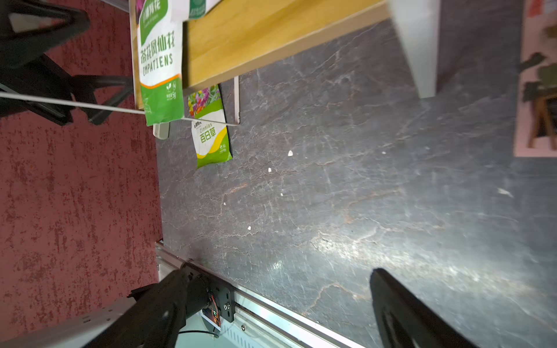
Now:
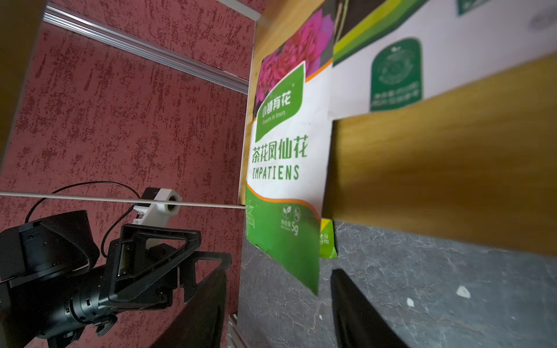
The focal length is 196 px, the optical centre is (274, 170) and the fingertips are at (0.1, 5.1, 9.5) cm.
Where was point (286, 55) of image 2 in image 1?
out of view
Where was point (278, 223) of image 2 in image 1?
[165, 98]
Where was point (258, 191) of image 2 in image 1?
[148, 83]
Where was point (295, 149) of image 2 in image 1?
[168, 42]
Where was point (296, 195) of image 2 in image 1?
[172, 73]
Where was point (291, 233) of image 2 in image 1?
[173, 99]
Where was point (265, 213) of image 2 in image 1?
[156, 97]
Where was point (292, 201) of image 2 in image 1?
[171, 79]
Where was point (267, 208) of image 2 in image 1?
[157, 92]
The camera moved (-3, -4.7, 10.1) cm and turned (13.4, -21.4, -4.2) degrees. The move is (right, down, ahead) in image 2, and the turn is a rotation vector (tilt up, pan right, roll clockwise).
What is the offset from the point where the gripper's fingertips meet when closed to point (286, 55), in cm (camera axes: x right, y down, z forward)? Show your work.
Same point in image 1: out of view, so can't triangulate
Depth ≈ 13.6 cm
Right of the camera ≈ 0.8 cm
Down from the camera ≈ -7.4 cm
Offset = (right, down, depth) − fingertips = (0.8, -7.4, 13.6) − (0.1, 5.1, 9.5) = (0.7, -12.5, 4.1) cm
Would the fingertips close on that exact spot? no
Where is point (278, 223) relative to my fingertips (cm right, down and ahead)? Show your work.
Same point in image 1: (165, 98)
Lens distortion: small, but non-square pixels can throw off triangulation
Depth ≈ 11.7 cm
Right of the camera ≈ 0.2 cm
Down from the camera ≈ 3.0 cm
Offset = (right, down, depth) − fingertips = (0.2, 3.0, 11.7) − (0.1, 5.1, 9.5) = (0.1, -2.1, 2.2) cm
Would the fingertips close on that exact spot? no
